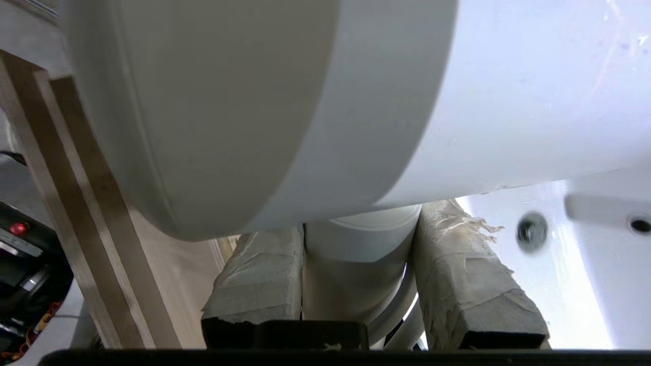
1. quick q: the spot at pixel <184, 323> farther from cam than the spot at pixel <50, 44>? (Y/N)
N
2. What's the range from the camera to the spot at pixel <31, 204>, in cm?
approximately 67.4 cm
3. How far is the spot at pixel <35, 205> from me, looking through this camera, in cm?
approximately 67.5 cm
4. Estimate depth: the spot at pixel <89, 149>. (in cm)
approximately 63.8 cm
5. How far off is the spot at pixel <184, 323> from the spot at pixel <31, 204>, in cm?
approximately 40.1 cm
